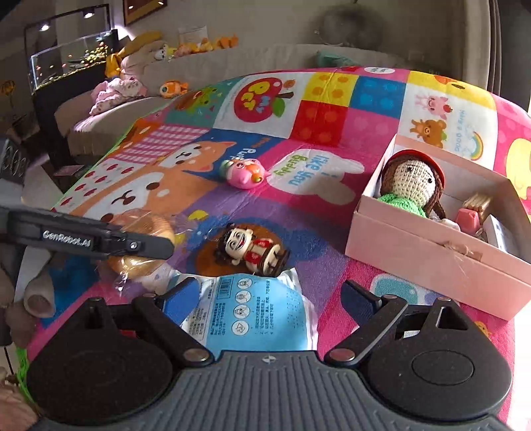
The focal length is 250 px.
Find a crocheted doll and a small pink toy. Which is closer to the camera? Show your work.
Crocheted doll: pixel (412, 177), depth ≈ 23.3 cm
Small pink toy: pixel (244, 174), depth ≈ 30.3 cm
Compare the depths: 23.3 < 30.3
Answer: crocheted doll
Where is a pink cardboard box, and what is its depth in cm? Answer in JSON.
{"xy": [415, 249], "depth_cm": 18.1}
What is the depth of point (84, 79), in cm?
151.0
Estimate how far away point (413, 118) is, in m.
0.368
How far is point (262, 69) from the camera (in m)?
1.099
